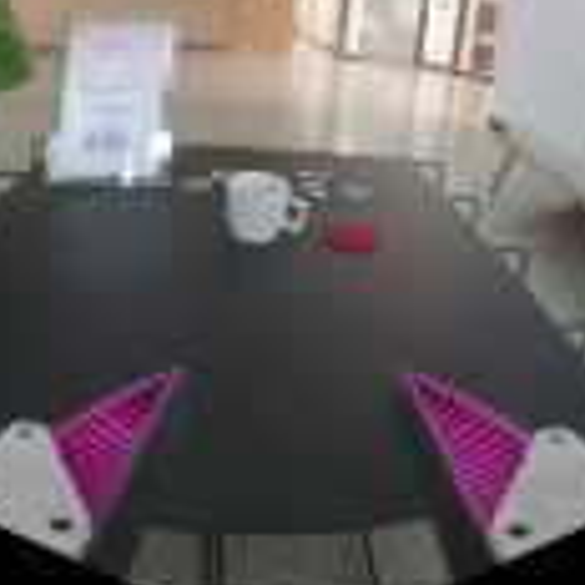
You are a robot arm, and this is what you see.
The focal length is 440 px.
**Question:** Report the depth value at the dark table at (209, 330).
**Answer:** Approximately 0.478 m.

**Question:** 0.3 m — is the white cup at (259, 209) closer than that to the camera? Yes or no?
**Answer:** No.

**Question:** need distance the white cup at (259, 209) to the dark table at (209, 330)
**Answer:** Approximately 0.211 m.

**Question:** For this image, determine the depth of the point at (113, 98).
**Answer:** Approximately 0.714 m.

